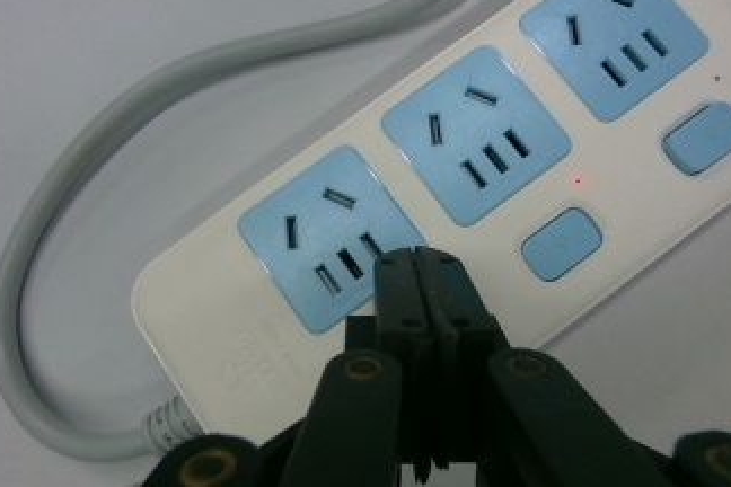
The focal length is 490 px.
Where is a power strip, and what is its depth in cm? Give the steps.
Location: (551, 152)
Edges: (396, 88), (564, 325)
Size in the image = √((564 − 396)² + (325 − 88)²) = 291 px
Actual size ≈ 6.9 cm
Depth = focal length × actual size ÷ size in the image = 490 × 6.9 ÷ 291 = 11.6 cm
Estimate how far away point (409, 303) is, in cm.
8.2
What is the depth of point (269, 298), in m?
0.12
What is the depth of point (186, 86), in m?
0.15
